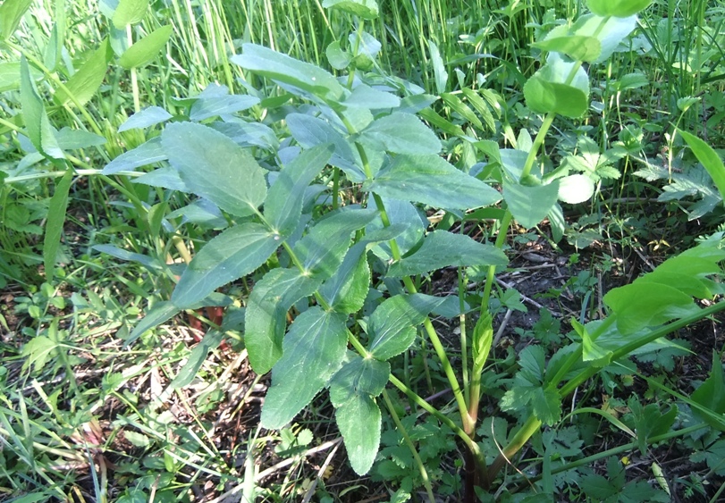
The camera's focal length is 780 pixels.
Prompt: real length of the green leaflet at (431, 183), in meters?
Response: 0.087 m.

Prompt: Tell me which of the green leaflet at (431, 183) and the green stem at (415, 290) is more distant from the lens.
Response: The green stem.

